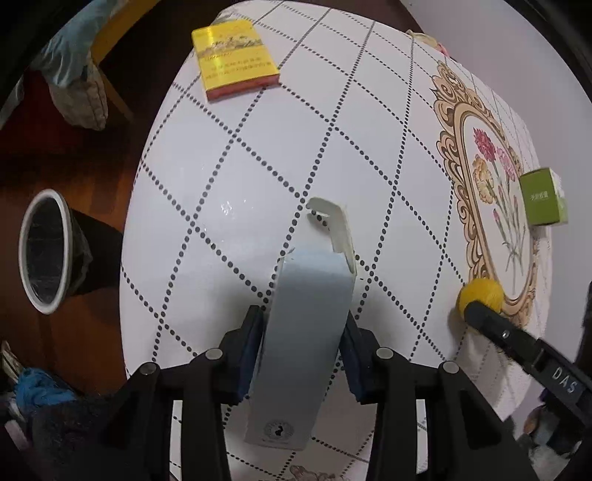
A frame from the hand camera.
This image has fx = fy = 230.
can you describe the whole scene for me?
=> a robot gripper is over a white table covered in a dotted diamond pattern, with a floral design in an ornate frame on the right. a few small boxes and a round yellow object sit on the table. there's dark wood flooring around it, with some fabric and clutter off to the left.
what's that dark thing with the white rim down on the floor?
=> it looks like a small waste bin with a dark liner inside.
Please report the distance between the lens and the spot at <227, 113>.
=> About 11.2 centimeters.
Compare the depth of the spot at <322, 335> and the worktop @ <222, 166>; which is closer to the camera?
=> Looks like the spot at <322, 335>.
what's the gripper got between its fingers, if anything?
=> it has a tall, pale box with an open flap between its fingers.
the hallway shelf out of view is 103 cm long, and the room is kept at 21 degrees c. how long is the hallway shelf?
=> 103 cm
